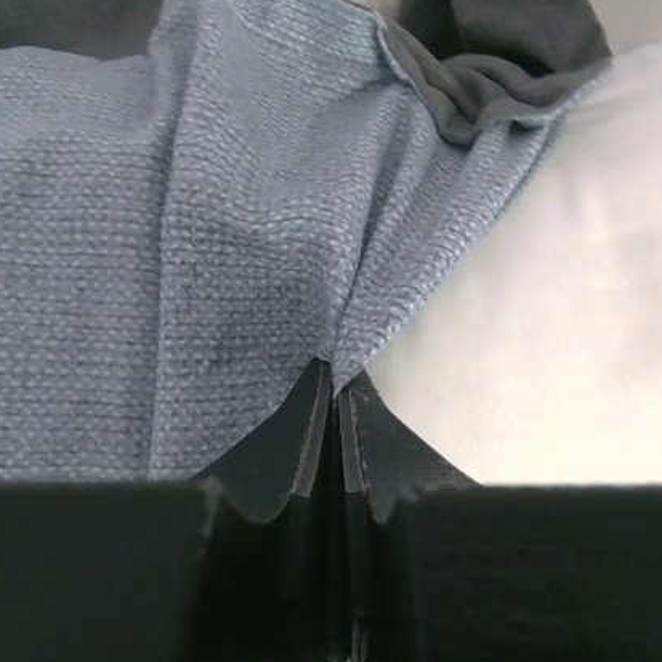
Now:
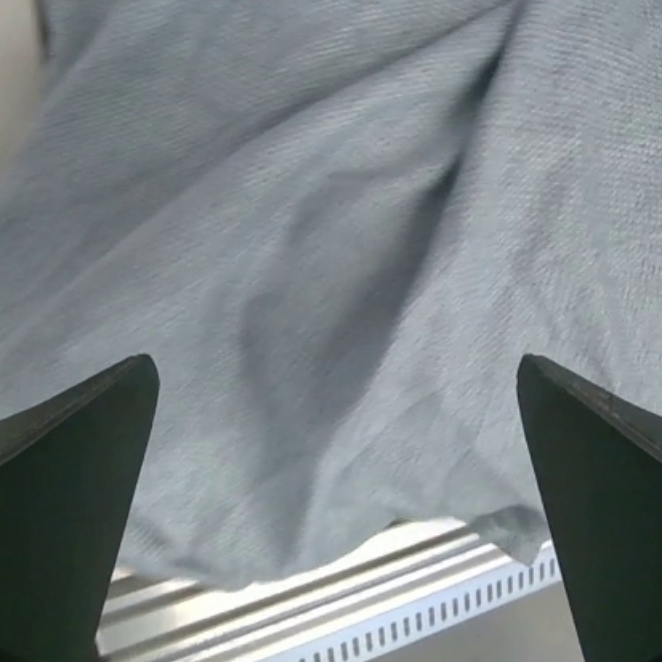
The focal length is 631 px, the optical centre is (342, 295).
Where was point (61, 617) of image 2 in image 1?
on the gripper
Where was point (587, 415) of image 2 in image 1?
on the gripper
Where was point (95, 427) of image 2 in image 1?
on the gripper
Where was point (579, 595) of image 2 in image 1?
on the gripper
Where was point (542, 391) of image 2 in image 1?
on the gripper
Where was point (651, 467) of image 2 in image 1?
on the gripper
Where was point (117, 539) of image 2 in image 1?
on the gripper
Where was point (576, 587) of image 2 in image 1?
on the gripper
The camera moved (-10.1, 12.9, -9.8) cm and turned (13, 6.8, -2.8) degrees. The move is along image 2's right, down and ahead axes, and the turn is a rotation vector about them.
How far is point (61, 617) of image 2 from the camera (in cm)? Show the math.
In image 1: it moves with the camera, so can't triangulate
Depth by eye ≈ 9.9 cm
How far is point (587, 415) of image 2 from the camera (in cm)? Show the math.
In image 1: it moves with the camera, so can't triangulate
Depth by eye ≈ 10.8 cm
